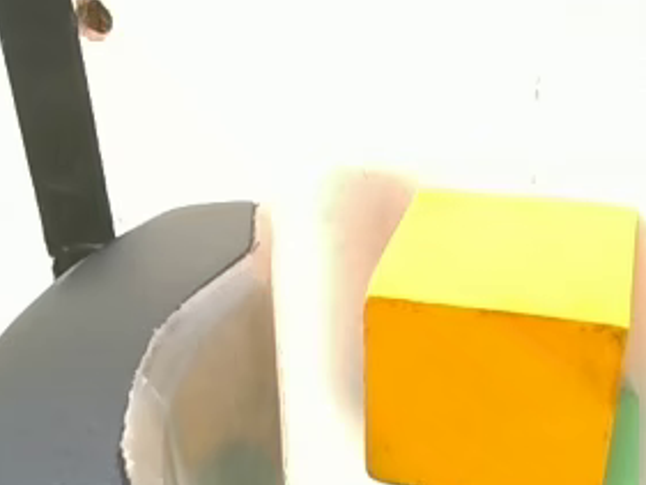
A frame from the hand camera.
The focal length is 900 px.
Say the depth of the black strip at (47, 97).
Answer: Approximately 19 cm.
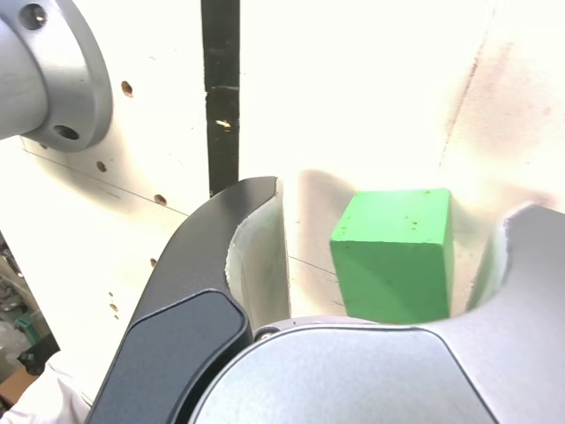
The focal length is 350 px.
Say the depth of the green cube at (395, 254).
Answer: Approximately 12 cm.
